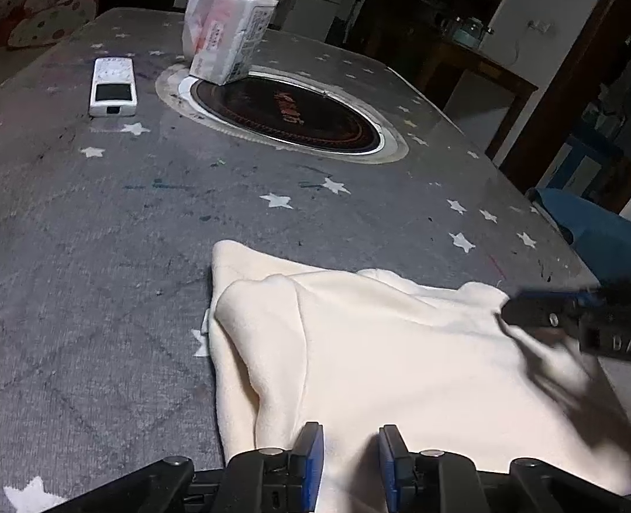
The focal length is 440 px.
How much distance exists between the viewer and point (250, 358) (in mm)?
165

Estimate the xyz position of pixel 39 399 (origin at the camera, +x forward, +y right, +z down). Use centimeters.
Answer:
(14.2, -11.2, 5.1)

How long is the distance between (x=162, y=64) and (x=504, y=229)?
46.7 cm

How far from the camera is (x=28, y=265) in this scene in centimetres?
19.3

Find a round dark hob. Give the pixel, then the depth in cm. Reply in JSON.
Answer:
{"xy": [287, 114], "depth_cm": 48.7}

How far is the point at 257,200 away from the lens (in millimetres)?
305

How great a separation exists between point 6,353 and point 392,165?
0.396m

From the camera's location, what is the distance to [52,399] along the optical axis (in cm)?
14.4

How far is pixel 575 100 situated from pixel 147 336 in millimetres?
2719

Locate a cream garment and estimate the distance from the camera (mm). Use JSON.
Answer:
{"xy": [406, 362], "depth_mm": 193}

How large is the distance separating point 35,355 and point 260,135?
1.007 ft

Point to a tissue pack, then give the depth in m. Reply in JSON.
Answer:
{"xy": [231, 37], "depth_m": 0.470}

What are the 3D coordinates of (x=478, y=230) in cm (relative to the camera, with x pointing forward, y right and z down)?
(40.2, 15.6, -2.9)

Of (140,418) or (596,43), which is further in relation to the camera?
(596,43)

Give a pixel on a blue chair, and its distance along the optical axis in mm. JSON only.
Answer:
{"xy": [599, 233], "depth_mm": 1134}

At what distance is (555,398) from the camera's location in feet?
0.680

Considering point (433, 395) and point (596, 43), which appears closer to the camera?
point (433, 395)

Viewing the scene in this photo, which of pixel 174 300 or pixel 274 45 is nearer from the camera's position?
pixel 174 300

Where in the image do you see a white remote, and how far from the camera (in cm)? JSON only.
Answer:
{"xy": [112, 87], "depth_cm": 37.2}

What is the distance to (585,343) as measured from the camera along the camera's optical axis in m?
0.186

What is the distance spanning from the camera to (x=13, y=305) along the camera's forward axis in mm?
171

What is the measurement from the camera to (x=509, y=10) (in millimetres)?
2435

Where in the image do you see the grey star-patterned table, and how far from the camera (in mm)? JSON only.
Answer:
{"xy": [55, 268], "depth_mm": 197}
